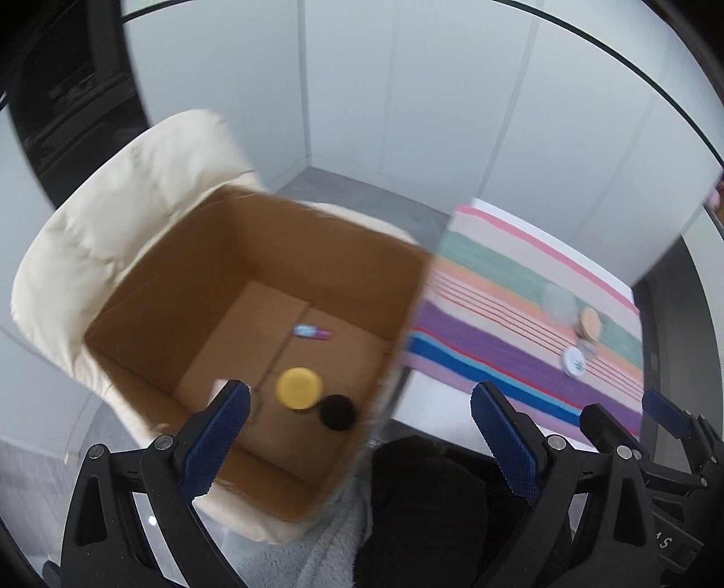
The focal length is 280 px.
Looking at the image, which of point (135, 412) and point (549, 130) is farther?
point (549, 130)

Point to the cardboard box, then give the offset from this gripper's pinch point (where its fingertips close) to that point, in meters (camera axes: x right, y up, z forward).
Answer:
(254, 326), offset (-0.178, 0.000, 0.316)

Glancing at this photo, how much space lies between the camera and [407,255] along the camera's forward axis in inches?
11.44

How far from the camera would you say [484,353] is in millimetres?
406

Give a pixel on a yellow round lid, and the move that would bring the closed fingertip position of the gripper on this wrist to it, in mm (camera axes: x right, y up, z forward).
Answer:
(299, 387), offset (-78, -70, 212)

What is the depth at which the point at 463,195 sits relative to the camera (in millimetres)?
1106

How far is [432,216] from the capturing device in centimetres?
122.9

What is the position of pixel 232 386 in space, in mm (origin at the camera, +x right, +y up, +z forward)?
(-50, -32, 98)

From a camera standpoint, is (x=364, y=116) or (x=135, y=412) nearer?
(x=135, y=412)

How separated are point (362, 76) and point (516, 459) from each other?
1.259 meters

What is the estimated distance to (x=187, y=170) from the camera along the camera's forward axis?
1.223 feet

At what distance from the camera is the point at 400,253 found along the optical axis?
29.4 cm

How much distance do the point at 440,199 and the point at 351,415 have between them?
3.641 feet

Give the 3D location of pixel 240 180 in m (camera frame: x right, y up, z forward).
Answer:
(-0.220, 0.233, 0.445)

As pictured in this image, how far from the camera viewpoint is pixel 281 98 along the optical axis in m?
0.929

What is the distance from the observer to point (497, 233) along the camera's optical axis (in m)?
0.547

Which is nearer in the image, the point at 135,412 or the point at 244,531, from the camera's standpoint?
the point at 135,412

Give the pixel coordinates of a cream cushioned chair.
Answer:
(113, 235)

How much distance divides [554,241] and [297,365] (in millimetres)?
652

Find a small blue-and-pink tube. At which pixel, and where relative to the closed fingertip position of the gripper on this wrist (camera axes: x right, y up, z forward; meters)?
(312, 333), offset (-0.074, -0.008, 0.304)

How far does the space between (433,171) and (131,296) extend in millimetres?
1180
